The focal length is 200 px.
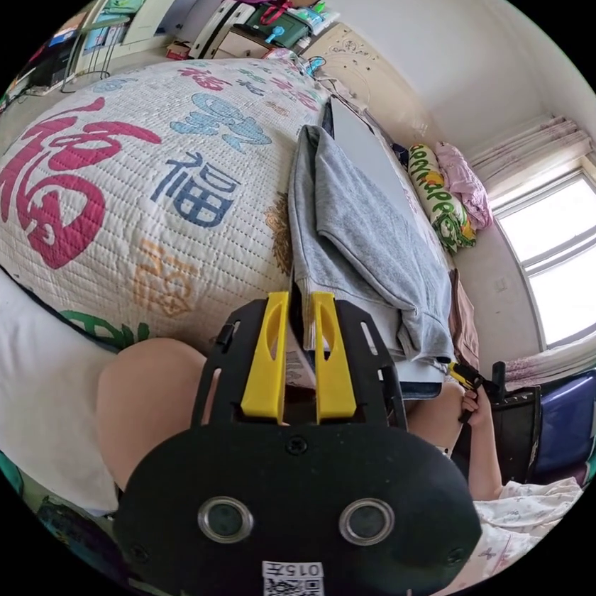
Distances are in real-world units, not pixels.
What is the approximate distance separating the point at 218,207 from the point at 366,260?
0.21 meters

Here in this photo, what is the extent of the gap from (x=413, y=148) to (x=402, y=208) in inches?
76.54

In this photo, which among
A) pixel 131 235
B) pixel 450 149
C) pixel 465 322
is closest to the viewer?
pixel 131 235

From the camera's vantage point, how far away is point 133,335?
0.688 feet

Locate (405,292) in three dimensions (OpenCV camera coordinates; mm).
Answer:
(193, -8, 327)

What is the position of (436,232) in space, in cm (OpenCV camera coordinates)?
(128.9, -60.0, 152.6)

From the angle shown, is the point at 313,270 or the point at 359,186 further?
the point at 359,186

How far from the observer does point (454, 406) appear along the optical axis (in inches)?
19.29

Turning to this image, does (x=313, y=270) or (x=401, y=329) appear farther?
(x=401, y=329)

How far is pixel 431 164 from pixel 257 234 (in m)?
2.31

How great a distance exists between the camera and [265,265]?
22.0 cm

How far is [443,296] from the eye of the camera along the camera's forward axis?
55.2cm

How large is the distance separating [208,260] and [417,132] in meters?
3.00

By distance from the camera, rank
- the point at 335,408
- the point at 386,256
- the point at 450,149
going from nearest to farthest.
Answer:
the point at 335,408, the point at 386,256, the point at 450,149

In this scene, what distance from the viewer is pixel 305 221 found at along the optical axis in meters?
0.26

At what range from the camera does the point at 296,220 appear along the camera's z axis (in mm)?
253

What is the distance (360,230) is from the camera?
0.956ft

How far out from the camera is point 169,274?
0.560 ft

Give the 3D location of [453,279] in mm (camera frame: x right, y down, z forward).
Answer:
(833, -89, 873)

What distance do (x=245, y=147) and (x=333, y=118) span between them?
66.4 centimetres

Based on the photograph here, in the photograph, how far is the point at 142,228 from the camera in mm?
148

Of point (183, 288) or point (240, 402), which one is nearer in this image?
point (240, 402)

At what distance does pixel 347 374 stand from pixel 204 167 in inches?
10.66
